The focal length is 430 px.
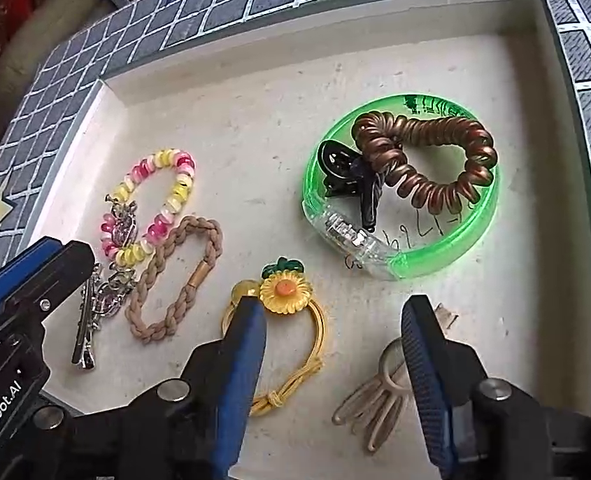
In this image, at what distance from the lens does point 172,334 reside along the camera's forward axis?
185 mm

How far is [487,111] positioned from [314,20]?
3.93 inches

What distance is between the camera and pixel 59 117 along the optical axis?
1.215 ft

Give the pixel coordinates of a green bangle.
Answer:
(454, 241)

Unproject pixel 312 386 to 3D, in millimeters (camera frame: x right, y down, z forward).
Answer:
(5, 53, 149)

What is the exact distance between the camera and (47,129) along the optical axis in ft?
1.23

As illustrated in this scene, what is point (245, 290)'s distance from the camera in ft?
0.55

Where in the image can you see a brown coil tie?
[427, 157]

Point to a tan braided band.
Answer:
[196, 262]

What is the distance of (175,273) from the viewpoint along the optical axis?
0.659 feet

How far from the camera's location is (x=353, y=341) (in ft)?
0.49

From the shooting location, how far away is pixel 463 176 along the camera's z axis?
0.13 m

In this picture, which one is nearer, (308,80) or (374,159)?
(374,159)

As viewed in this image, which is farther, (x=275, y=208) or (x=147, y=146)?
(x=147, y=146)

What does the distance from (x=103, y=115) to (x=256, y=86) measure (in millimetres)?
127

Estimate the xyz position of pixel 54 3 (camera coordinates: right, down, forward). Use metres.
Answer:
(-0.729, -0.668, 0.981)

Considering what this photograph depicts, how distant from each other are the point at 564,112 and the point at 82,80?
42.4 cm

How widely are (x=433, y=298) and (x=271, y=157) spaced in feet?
0.34

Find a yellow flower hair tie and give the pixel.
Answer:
[284,290]

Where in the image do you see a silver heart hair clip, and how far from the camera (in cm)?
(90, 324), 21.1 cm

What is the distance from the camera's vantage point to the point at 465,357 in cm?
8.8

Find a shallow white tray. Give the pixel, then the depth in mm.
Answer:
(202, 66), 246 mm

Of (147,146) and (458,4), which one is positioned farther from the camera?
(147,146)
